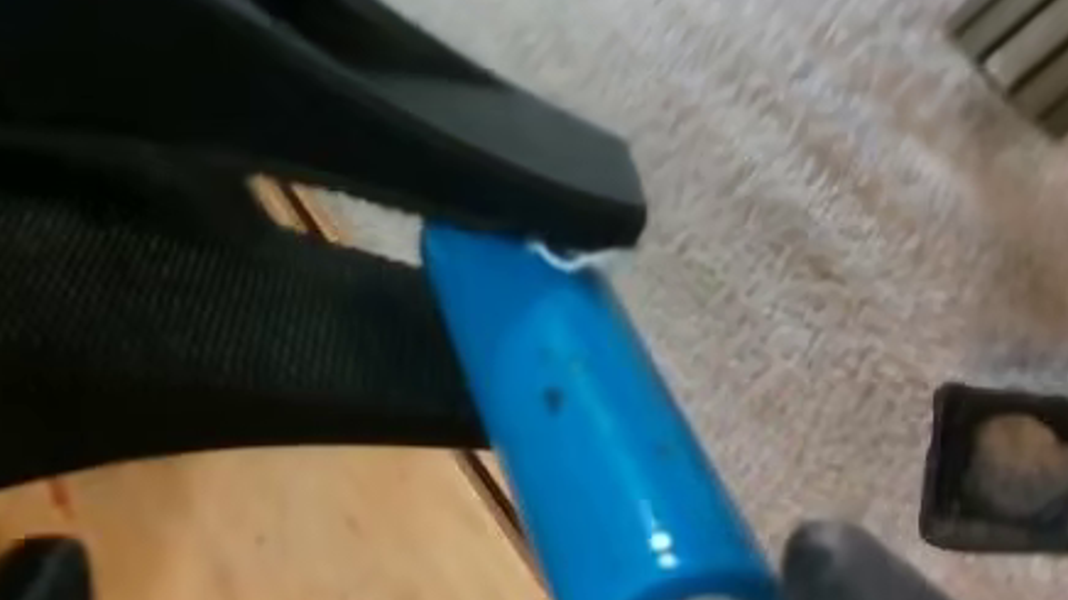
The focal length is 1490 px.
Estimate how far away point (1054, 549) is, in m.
0.338
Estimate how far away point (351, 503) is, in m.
0.474
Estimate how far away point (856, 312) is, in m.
0.389
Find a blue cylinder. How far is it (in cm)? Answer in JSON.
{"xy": [657, 571], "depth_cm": 12.7}
